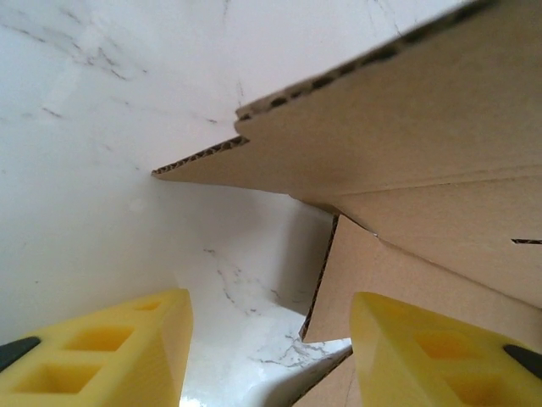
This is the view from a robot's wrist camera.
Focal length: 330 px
[request] depth from camera for pixel (134, 279)
(in inches)
[reply] 3.3
[request] Tell me how far into the scene pixel (126, 164) sits, measured from the camera. (in inches)
[reply] 3.2
[request] Give me the depth of pixel (387, 381). (in inches)
[reply] 2.6
[request] Out of pixel (19, 234) and pixel (335, 22), which one is the farther away?
[reply] pixel (335, 22)
[request] Pixel (343, 153) — depth? (in inches)
[reply] 2.4
[request] What's the depth to pixel (301, 290)? (in inches)
[reply] 4.8
[request] Find the distance between pixel (19, 234) and pixel (134, 279). (in inches)
[reply] 1.1
